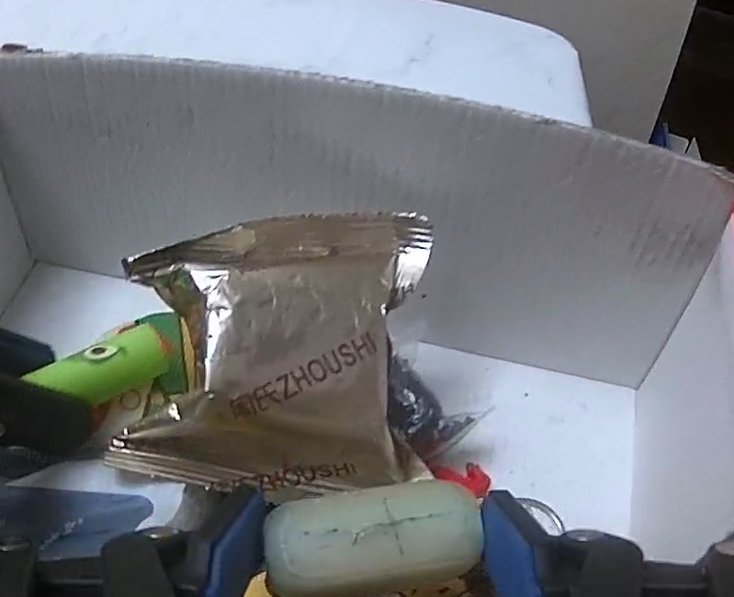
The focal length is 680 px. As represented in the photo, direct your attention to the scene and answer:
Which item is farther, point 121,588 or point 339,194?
point 339,194

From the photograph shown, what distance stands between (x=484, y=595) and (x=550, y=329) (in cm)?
11.5

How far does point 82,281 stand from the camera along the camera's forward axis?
0.942 feet

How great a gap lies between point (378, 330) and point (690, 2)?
118.2 cm

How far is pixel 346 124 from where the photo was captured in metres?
0.21

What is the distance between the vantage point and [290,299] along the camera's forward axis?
0.602ft

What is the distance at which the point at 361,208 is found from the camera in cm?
23.4

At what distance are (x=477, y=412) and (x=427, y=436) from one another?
26mm

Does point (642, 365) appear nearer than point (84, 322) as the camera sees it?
Yes

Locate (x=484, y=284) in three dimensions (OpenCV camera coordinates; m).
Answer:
(0.042, -0.005, 0.245)

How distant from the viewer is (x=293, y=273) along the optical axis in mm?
189

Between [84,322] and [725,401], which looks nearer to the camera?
[725,401]

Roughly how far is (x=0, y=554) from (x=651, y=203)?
197mm

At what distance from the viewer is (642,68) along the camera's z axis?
1.19 metres

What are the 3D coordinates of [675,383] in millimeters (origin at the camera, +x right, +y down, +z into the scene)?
(105, 28, 216)

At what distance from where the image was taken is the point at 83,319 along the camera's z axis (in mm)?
273

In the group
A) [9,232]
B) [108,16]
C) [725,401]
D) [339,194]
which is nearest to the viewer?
[725,401]

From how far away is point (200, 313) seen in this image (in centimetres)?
17.6

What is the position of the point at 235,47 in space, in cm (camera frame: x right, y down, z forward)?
(-8.9, -17.1, 43.7)

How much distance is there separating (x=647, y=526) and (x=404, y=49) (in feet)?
1.14

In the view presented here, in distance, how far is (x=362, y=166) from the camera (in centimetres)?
22.2

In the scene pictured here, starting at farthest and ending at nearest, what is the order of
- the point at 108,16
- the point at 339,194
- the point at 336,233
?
the point at 108,16, the point at 339,194, the point at 336,233

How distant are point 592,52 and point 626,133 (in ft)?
0.65
